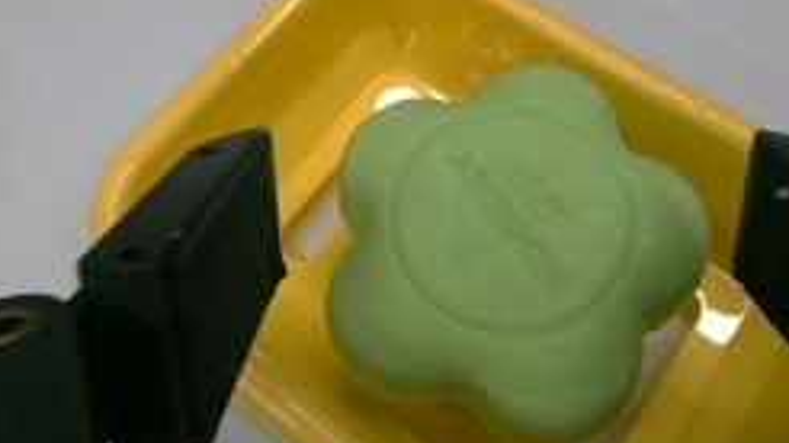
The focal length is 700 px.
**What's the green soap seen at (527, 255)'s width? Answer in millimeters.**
It measures about 58 mm.

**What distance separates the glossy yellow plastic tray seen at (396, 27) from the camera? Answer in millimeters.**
I'd say 163 mm.

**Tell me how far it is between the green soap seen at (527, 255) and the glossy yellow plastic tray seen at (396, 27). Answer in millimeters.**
Around 74 mm, point to point.

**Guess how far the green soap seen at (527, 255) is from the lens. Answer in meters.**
Its depth is about 0.109 m.

